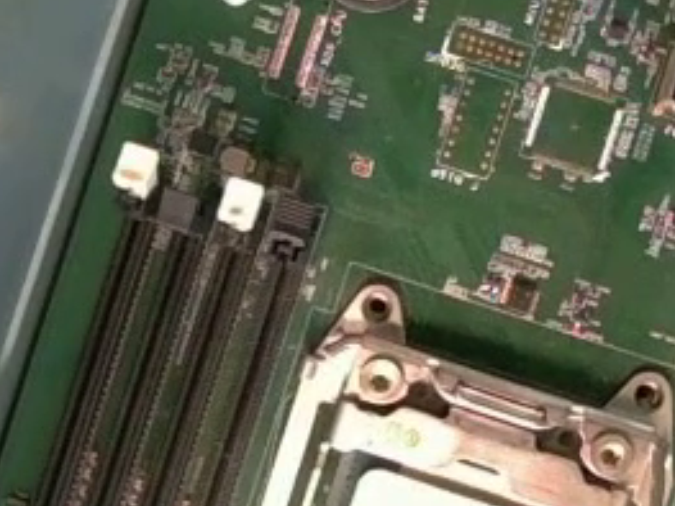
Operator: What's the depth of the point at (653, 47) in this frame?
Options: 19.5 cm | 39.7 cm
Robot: 19.5 cm
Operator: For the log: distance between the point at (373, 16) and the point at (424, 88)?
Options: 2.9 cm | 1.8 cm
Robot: 1.8 cm
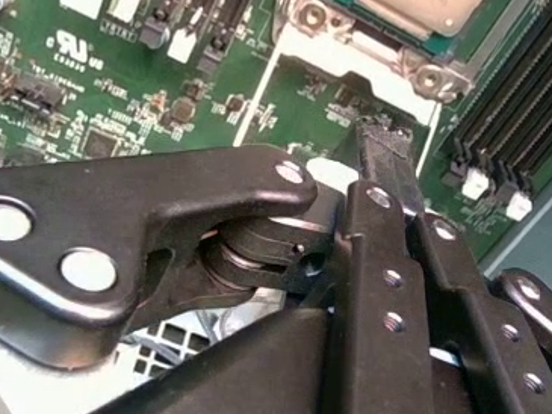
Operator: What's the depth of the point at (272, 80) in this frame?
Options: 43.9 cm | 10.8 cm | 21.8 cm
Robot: 21.8 cm
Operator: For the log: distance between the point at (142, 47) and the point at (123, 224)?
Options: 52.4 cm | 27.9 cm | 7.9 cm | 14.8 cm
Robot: 14.8 cm
